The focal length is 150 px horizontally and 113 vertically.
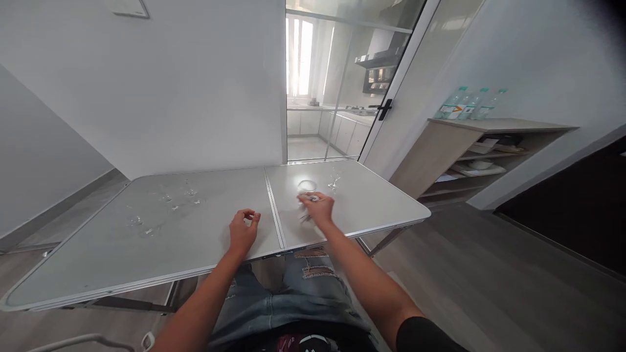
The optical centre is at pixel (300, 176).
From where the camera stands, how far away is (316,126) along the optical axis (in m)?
2.994

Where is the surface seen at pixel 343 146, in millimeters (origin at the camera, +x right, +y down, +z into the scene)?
(686, -631, 2399)

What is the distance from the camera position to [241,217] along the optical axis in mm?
437

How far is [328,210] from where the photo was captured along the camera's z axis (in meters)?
0.434

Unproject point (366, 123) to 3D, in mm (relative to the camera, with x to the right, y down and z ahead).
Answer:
(851, -904, 1950)

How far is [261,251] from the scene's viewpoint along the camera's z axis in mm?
450

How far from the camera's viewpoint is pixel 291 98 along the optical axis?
3028 mm

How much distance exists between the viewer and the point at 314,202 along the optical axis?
441 millimetres

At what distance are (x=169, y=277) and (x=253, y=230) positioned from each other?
0.793 feet

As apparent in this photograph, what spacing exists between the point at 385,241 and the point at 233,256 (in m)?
0.828

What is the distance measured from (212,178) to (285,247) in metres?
0.536

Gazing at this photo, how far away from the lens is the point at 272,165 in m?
0.840

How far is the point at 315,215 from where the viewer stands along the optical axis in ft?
1.403

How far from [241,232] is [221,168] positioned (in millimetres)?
458

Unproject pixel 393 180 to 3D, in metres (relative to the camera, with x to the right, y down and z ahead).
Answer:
(0.831, 0.043, 1.352)

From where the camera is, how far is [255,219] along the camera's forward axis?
1.495ft
